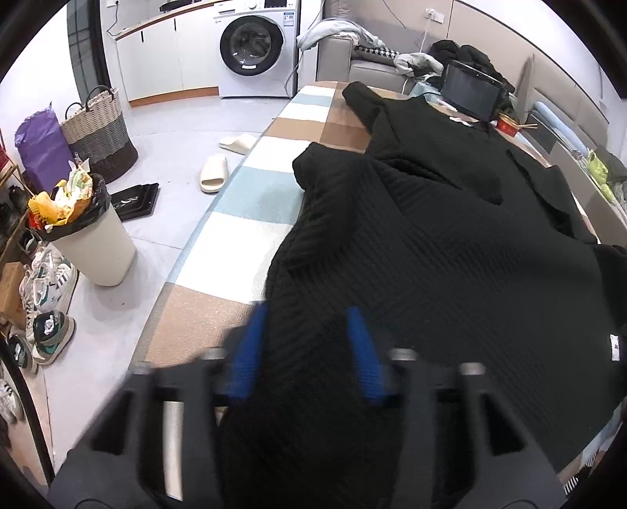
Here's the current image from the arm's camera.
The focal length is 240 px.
From the viewpoint of this photo, the washing machine at (x=255, y=47) is 140.2 cm away.
From the viewpoint of this photo, the black ribbed sweater at (x=451, y=274) is 15.5 cm away.
From the viewpoint of this photo, the checked tabletop at (x=243, y=243) is 18.5 cm away.
From the viewpoint of this photo, the point at (x=173, y=257) is 79.0 cm away.
